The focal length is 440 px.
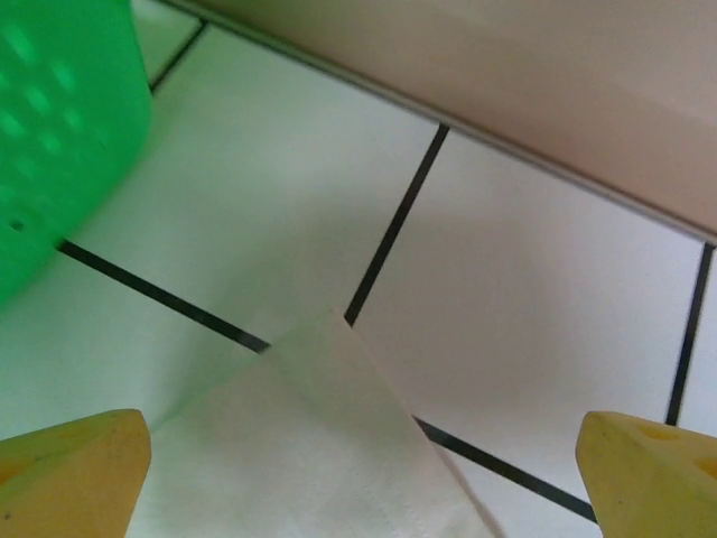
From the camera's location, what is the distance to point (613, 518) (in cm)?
8.3

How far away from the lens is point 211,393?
126 millimetres

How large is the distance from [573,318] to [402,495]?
0.246ft

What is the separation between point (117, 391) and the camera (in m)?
0.124

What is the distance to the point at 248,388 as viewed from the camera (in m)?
0.127

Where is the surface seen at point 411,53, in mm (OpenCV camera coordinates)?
(19, -76, 154)

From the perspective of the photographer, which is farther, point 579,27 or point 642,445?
point 579,27

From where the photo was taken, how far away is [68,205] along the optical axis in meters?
0.124

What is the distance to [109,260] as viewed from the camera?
0.136 metres

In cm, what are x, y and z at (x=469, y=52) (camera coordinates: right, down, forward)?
(3.7, -7.1, 14.3)

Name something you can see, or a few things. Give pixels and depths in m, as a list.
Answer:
- cream t-shirt (319, 448): 0.123 m

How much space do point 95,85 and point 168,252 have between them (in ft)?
0.168

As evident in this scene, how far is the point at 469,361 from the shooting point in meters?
0.133

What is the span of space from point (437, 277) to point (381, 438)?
0.052 metres

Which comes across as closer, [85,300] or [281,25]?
[85,300]

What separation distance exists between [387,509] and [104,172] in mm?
125

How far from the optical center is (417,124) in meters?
0.159

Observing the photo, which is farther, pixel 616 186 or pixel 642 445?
pixel 616 186
